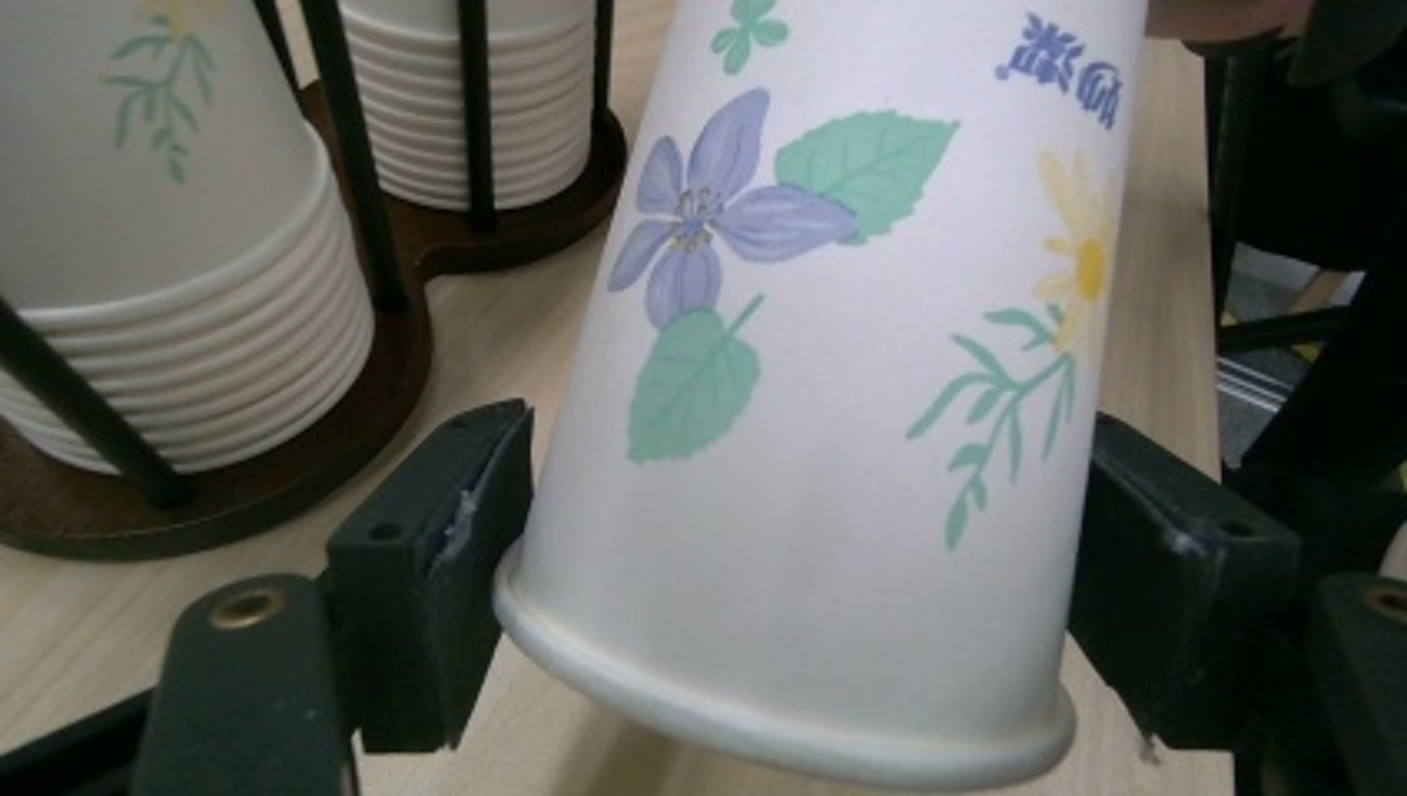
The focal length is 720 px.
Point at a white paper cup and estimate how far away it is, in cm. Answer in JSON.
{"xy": [788, 568], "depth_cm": 5.2}
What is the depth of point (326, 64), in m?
0.132
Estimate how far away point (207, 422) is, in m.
0.137
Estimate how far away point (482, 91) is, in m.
0.172
